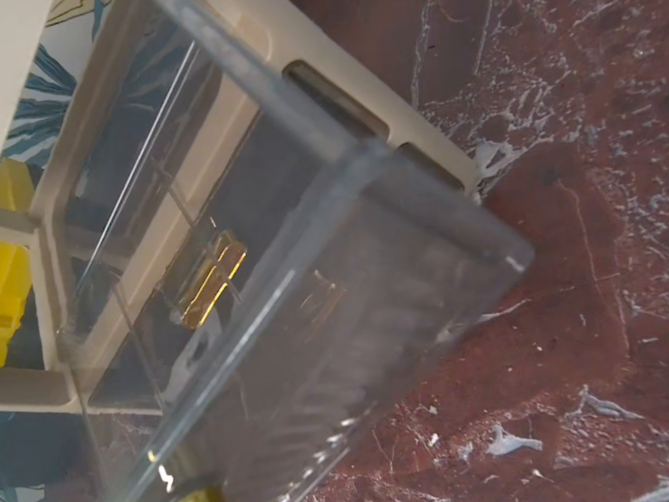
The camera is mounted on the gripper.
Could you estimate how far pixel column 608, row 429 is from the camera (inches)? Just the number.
8.9
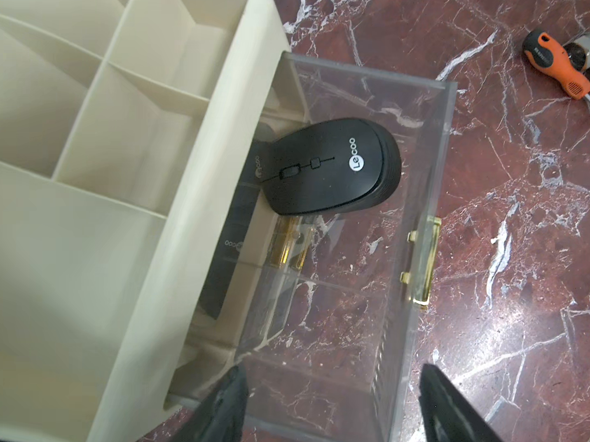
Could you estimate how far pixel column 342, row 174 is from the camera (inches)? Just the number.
7.0
